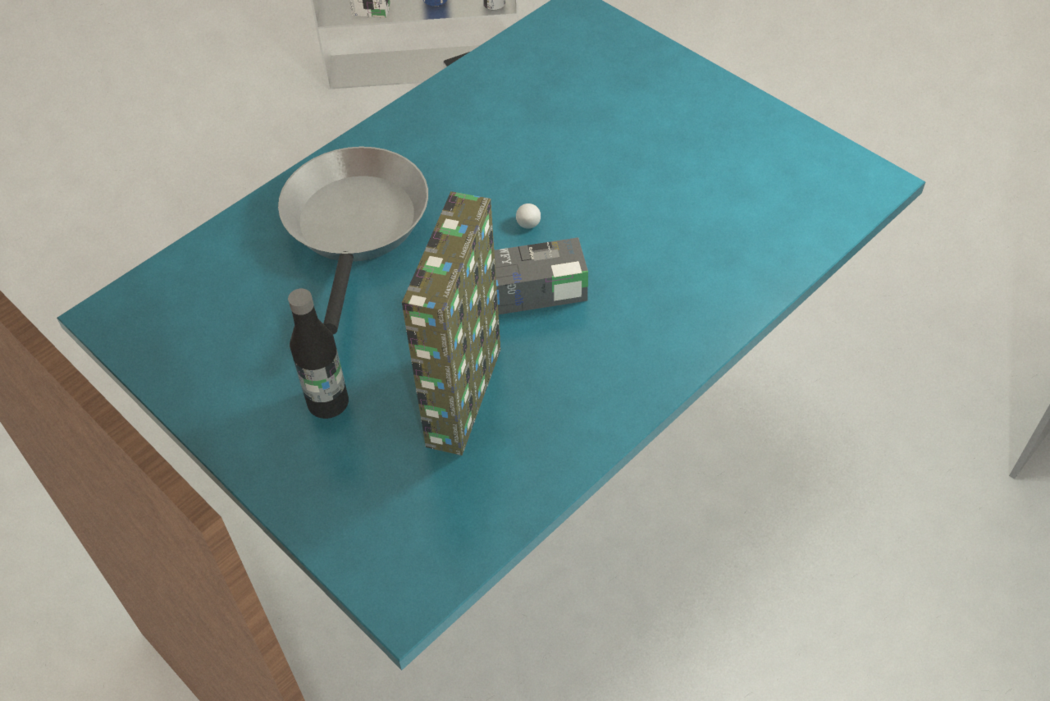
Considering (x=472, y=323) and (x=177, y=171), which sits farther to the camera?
(x=177, y=171)

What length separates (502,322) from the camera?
1.776 meters

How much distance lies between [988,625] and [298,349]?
1.645m

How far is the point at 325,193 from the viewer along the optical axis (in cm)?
194.8

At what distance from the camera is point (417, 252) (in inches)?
73.52

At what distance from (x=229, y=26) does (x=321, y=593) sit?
2.035 meters

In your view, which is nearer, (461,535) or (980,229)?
(461,535)

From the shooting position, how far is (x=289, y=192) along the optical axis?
190.8cm

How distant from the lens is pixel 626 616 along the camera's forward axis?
97.58 inches

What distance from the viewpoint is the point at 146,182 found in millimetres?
3316

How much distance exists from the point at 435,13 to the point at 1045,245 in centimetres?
179.3

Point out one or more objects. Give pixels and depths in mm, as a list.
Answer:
- box (454, 322): 1437 mm
- pan (352, 209): 1923 mm

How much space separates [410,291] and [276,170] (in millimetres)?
2062

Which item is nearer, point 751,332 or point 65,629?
point 751,332

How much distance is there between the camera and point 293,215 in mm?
1899

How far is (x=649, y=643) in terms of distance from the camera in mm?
2439

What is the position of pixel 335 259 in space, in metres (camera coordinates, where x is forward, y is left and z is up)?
(1.861, 0.300, 0.143)

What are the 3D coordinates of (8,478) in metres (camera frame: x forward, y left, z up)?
(2.724, 1.195, -0.297)
